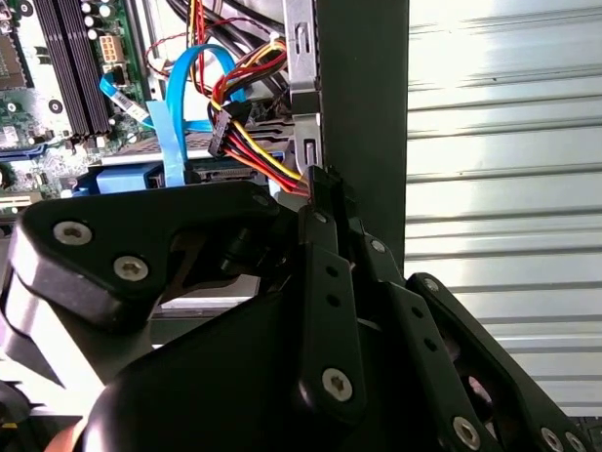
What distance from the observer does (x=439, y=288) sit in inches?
4.79

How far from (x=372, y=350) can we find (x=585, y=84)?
1.114 ft

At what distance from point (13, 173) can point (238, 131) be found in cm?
32.4

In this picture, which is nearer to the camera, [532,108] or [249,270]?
[249,270]

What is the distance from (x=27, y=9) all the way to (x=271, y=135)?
0.237 m

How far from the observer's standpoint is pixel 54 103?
0.330m

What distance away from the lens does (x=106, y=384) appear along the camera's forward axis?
6.2cm

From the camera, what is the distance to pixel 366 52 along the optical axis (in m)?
0.153

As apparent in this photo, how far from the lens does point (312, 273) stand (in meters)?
0.089

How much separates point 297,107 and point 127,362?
0.131 metres

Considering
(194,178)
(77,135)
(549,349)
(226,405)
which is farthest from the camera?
(549,349)

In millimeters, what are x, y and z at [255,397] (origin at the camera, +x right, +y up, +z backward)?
(-8, -29, -65)

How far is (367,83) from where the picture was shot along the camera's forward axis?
0.517 ft

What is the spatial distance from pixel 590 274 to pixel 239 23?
393 mm

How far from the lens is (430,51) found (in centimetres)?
30.8

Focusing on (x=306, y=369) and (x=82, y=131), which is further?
(x=82, y=131)

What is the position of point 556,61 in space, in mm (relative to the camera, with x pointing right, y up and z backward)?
(203, 131, -304)

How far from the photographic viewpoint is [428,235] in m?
0.373

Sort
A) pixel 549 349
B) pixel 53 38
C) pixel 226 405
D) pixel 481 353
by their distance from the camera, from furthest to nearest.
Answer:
1. pixel 549 349
2. pixel 53 38
3. pixel 481 353
4. pixel 226 405

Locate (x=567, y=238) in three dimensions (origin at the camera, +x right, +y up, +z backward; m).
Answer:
(0.252, -0.012, -0.363)

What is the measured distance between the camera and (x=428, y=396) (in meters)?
0.071

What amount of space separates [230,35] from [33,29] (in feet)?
0.599
